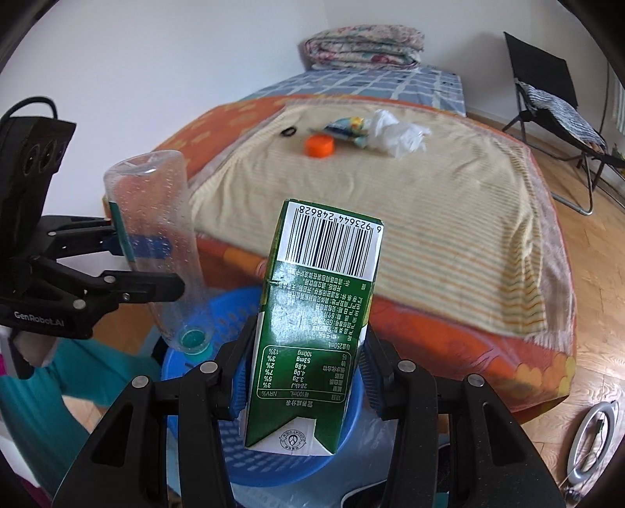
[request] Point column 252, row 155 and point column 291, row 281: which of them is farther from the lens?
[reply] point column 252, row 155
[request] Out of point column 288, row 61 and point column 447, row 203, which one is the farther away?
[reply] point column 288, row 61
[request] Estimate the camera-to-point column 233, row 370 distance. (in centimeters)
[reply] 7.6cm
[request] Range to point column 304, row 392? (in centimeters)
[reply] 8.5cm
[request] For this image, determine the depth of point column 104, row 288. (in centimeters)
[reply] 9.1cm
